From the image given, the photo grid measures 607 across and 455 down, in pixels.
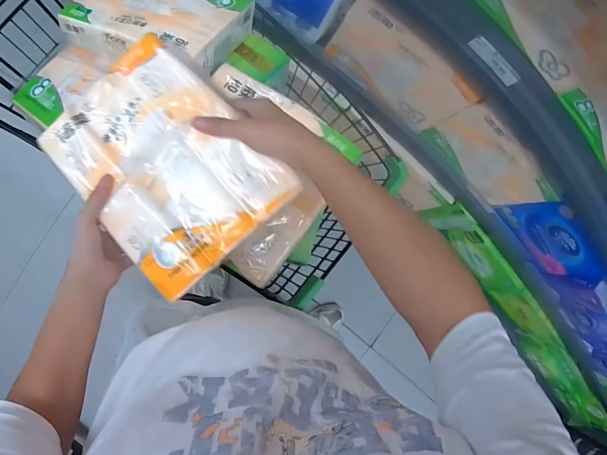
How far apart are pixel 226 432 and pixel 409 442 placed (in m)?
0.116

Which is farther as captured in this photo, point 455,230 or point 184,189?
point 455,230

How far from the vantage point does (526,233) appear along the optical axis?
99.2cm

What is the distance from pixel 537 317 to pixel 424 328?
1.210m

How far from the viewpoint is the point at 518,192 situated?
88.5cm

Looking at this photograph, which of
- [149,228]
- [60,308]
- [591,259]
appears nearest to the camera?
[60,308]

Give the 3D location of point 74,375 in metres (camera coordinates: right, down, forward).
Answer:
(-0.231, 0.148, 0.352)

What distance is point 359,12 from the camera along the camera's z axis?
2.423 ft

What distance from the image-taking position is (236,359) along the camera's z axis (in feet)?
1.081

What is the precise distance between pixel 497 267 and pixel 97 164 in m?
1.223

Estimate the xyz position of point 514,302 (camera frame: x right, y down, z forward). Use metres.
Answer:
(0.784, 0.232, 1.344)

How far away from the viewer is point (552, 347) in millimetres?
1333

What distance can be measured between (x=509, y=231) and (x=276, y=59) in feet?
2.481

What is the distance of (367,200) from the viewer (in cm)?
39.2

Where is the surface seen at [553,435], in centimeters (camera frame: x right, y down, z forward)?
(18.3, 12.8, 21.9)

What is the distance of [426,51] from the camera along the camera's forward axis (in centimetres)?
71.6

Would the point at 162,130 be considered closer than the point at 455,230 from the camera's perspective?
Yes

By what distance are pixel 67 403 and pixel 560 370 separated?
1.724 meters

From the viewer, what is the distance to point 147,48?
449mm

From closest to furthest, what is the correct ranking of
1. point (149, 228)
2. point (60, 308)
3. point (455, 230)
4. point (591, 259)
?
point (60, 308) → point (149, 228) → point (591, 259) → point (455, 230)

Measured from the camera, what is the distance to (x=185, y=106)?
1.459ft

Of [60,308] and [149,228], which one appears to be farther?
[149,228]

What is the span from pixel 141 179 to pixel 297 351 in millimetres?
255
